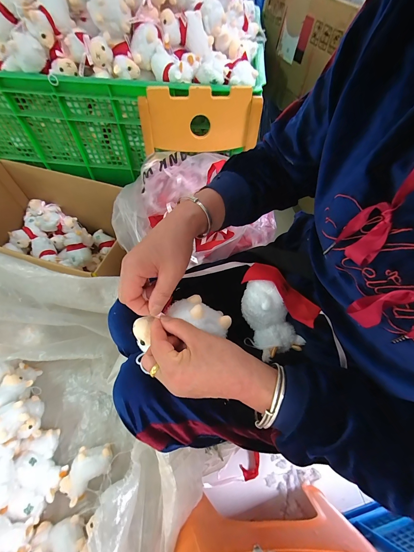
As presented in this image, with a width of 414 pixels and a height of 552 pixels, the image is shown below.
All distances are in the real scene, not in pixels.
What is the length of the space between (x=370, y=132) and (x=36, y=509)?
0.911 meters

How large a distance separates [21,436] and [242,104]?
3.115 ft

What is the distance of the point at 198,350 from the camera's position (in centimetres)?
26.4

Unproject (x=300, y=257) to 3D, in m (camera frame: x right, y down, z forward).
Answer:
(0.149, -0.030, 0.394)

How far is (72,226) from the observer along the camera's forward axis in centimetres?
86.1

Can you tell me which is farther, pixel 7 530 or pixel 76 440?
pixel 76 440

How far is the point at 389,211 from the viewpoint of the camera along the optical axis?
0.685ft

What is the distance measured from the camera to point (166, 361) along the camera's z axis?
26.2cm

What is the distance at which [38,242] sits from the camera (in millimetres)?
825

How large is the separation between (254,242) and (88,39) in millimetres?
585

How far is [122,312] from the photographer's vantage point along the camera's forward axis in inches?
13.46

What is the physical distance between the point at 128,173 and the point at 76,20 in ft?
1.172

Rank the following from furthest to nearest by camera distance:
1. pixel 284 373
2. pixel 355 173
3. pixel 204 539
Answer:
pixel 204 539 > pixel 284 373 > pixel 355 173

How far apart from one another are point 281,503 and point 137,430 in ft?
1.794

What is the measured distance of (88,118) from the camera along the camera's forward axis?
0.652 meters

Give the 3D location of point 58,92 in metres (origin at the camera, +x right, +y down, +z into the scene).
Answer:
(-0.357, -0.440, 0.590)

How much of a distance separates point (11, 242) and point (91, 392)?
556 millimetres

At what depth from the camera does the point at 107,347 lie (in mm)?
685

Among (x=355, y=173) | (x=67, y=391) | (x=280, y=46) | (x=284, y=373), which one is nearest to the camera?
(x=355, y=173)

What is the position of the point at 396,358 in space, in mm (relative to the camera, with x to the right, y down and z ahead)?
(182, 79, 237)

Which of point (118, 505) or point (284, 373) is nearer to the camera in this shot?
point (284, 373)

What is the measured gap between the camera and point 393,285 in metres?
0.210

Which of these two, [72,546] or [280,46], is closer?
[72,546]
